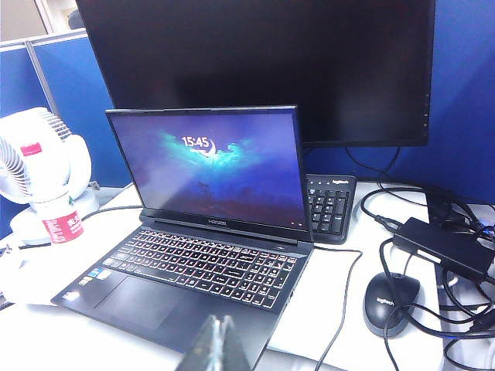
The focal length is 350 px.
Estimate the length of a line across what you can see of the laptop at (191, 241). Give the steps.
Physical size ≈ 33.2 cm
Edges: (162, 344), (230, 108)
Size in pixels = √((230 - 162)² + (344 - 108)²) = 246 px
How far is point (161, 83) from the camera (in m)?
0.692
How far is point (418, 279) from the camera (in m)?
0.503
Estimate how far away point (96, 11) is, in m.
0.661
